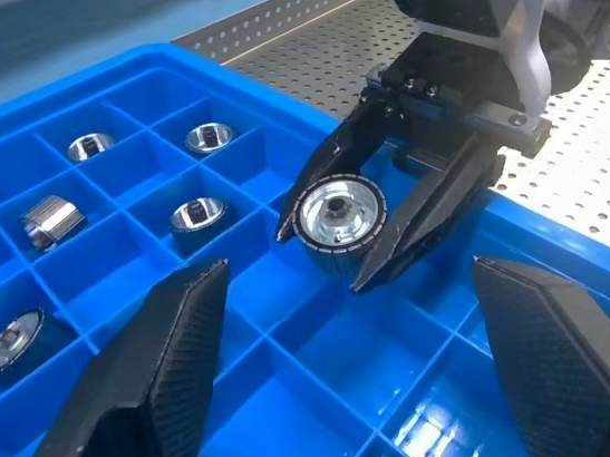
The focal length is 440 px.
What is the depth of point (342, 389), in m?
0.194
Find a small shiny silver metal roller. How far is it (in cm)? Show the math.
Pixel: (55, 220)
Endpoints: (28, 236), (75, 207)
Size in pixels = sqrt((75 - 28)**2 + (236 - 207)**2) = 55 px
Actual size ~ 2.9 cm
Distance = focal length * actual size / size in pixels = 440 * 2.9 / 55 = 23.2 cm
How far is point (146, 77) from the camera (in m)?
0.322
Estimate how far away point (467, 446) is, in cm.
17.5
